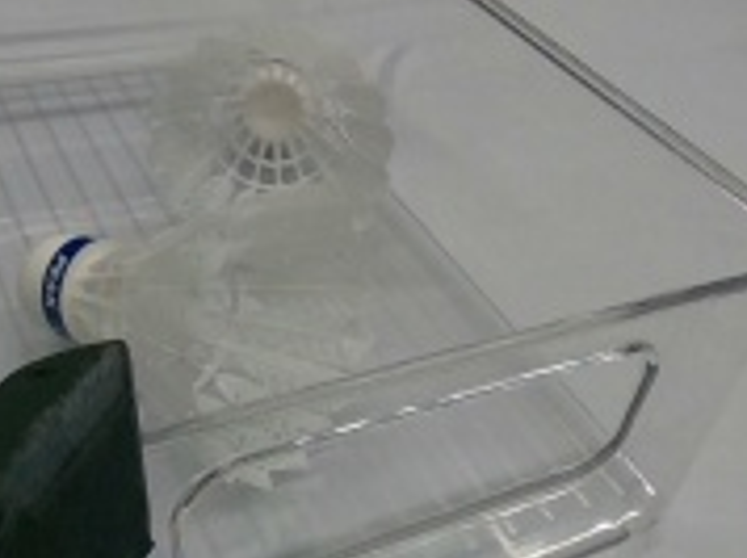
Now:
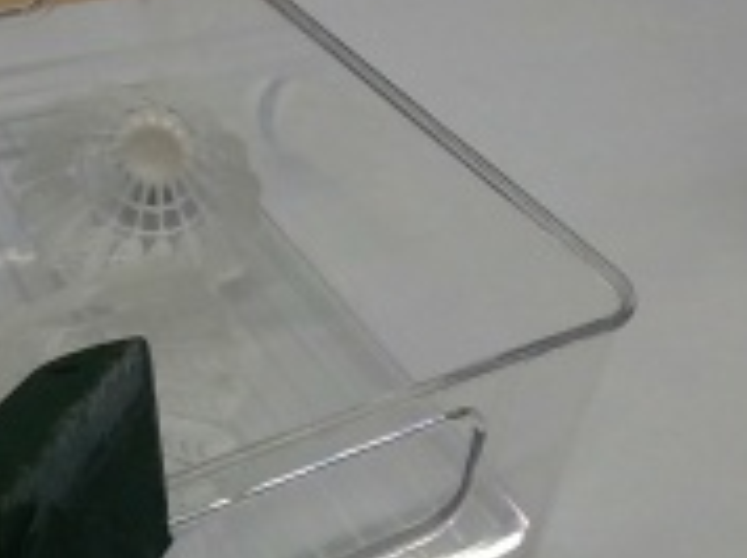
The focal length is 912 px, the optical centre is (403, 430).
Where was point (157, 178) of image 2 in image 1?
[275, 135]
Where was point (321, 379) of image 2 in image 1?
[438, 338]
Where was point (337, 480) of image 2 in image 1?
[458, 436]
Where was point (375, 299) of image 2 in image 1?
[491, 266]
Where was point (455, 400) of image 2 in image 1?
[637, 332]
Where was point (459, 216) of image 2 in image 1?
[609, 171]
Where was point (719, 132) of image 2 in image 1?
out of view
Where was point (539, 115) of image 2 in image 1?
[647, 104]
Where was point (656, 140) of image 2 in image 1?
out of view
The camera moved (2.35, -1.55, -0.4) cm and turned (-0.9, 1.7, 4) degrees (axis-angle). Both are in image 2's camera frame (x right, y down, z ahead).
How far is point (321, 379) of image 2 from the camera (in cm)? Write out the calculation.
In image 1: (438, 338)
Lens distortion: small
Corrected for the turn = (438, 338) rotated by (0.9, -1.7, -4) degrees = (404, 322)
Parallax in x = 404 − 321 = 83 px
Pixels from centre = 404 − 403 = 1 px
Depth = (focal length × move right − pixels from centre × move ahead) ÷ parallax = (912 × 2.35 − 1 × (-0.4)) ÷ 83 = (2143.2 − (-0.4)) ÷ 83 = 2143.6 ÷ 83 = 25.8 cm
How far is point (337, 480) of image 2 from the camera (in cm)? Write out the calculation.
In image 1: (458, 436)
Lens distortion: small
Corrected for the turn = (458, 436) rotated by (0.9, -1.7, -4) degrees = (431, 419)
Parallax in x = 431 − 337 = 94 px
Pixels from centre = 431 − 403 = 28 px
Depth = (focal length × move right − pixels from centre × move ahead) ÷ parallax = (912 × 2.35 − 28 × (-0.4)) ÷ 94 = (2143.2 − (-11.2)) ÷ 94 = 2154.4 ÷ 94 = 22.9 cm
